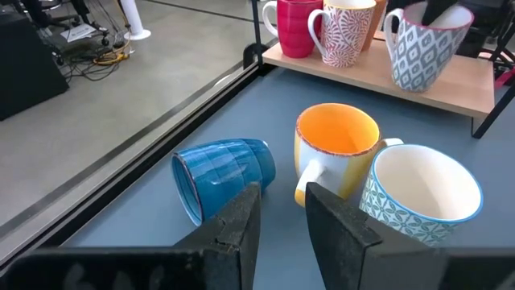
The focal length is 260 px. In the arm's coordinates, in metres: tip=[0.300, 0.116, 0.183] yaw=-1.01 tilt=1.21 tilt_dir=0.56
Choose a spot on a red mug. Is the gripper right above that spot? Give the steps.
Red mug: pixel (294, 29)
Where the gripper would land: below the picture
Error right in the picture ~ 0.053 m
Error up in the picture ~ 0.433 m
Picture right, in the arm's axes = (cos(yaw), sin(yaw)) = (cos(-1.01), sin(-1.01)) = (0.532, -0.847)
Picture up, in the arm's axes = (-sin(yaw), cos(yaw)) = (0.847, 0.532)
Move = error right * picture right + error up * picture up = 0.053 * (0.532, -0.847) + 0.433 * (0.847, 0.532) = (0.395, 0.185) m
New position = tip + move = (0.300, 0.116) + (0.395, 0.185) = (0.695, 0.301) m
Length of the move = sqrt(0.395**2 + 0.185**2) = 0.436 m
Lined up (within 0.02 m)? 0.436 >= 0.02, so no
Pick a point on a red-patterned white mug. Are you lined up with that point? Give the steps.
Red-patterned white mug: pixel (347, 34)
Where the gripper would land: below the picture
Error right in the picture ~ 0.137 m
Error up in the picture ~ 0.383 m
Picture right, in the arm's axes = (cos(yaw), sin(yaw)) = (cos(-1.01), sin(-1.01)) = (0.532, -0.847)
Picture up, in the arm's axes = (-sin(yaw), cos(yaw)) = (0.847, 0.532)
Move = error right * picture right + error up * picture up = 0.137 * (0.532, -0.847) + 0.383 * (0.847, 0.532) = (0.397, 0.088) m
New position = tip + move = (0.300, 0.116) + (0.397, 0.088) = (0.697, 0.204) m
Length of the move = sqrt(0.397**2 + 0.088**2) = 0.407 m
Lined up (within 0.02 m)? 0.407 >= 0.02, so no
